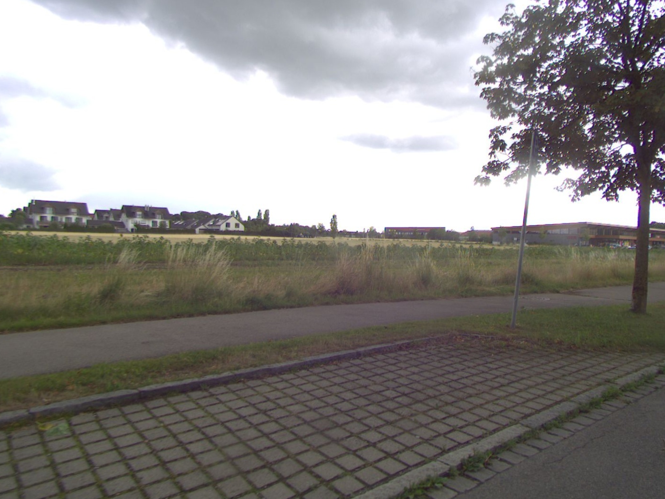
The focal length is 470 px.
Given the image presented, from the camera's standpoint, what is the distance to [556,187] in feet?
34.7

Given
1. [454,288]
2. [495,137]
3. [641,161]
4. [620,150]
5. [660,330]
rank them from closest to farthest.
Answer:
[660,330] < [641,161] < [495,137] < [620,150] < [454,288]

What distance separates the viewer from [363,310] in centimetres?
839

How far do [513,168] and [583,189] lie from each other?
6.42 feet

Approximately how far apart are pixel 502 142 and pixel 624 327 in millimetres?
3963

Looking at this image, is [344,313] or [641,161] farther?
[641,161]

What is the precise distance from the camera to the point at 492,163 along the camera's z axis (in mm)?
9599

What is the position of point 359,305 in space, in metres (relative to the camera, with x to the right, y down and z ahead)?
(0.53, 1.04, 9.17)

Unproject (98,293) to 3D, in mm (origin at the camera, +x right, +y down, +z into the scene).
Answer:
(-3954, 718, 8048)

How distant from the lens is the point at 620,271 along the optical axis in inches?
722

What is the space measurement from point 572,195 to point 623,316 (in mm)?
3555

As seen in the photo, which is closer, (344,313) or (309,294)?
(344,313)

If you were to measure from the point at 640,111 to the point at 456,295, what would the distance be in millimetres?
5507

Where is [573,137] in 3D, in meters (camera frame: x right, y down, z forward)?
(4.87, -2.17, 9.41)

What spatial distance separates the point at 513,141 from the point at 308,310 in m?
4.87

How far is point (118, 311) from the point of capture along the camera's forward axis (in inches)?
297

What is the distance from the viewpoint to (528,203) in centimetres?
728

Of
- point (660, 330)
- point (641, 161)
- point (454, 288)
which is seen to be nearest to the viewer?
point (660, 330)

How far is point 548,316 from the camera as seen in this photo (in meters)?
8.02

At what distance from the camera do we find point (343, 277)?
10421 millimetres

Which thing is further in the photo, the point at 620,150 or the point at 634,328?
the point at 620,150

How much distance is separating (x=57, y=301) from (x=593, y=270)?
54.6 feet

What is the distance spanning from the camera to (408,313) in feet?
26.4
